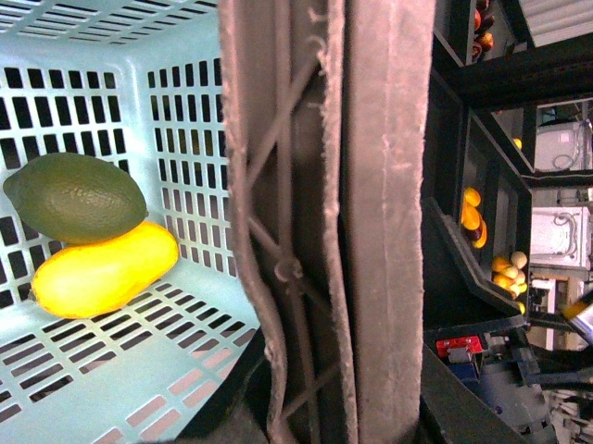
I'm trying to figure out if point [289, 346] or point [81, 375] is closer to the camera. Which? Answer in a sentence.
Of point [289, 346] and point [81, 375], the shallower in depth is point [289, 346].

Guess how far point [93, 403] is from the lens. Answer in a sentence.
Looking through the camera, point [93, 403] is about 22.2 centimeters away.

How far off is point [173, 324] from whoever took this picture? Answer in a sentence.
The z-distance from the camera to point [173, 324] is 29.3 centimeters.

Find the depth of point [178, 251]. Answer in a sentence.
From where the picture was taken, point [178, 251] is about 33.4 centimeters away.

For this image, determine the depth of point [368, 202]. Answer in a sentence.
From where the picture was taken, point [368, 202] is about 6.8 centimeters away.

distance camera point [35, 423]
Answer in a sentence.
The range from the camera to point [35, 423] is 20.7 centimeters.

